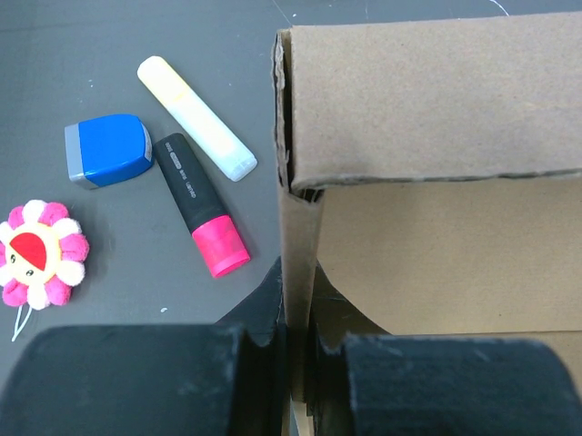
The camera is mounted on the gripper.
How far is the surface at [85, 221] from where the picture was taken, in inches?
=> 9.7 inches.
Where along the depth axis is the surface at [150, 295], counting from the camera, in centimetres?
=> 23.0 centimetres.
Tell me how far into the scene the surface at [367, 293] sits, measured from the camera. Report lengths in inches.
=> 7.1 inches.
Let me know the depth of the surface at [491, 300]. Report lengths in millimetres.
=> 185 millimetres.
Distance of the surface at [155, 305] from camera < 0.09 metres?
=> No.
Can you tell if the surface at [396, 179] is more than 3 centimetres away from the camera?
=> Yes.
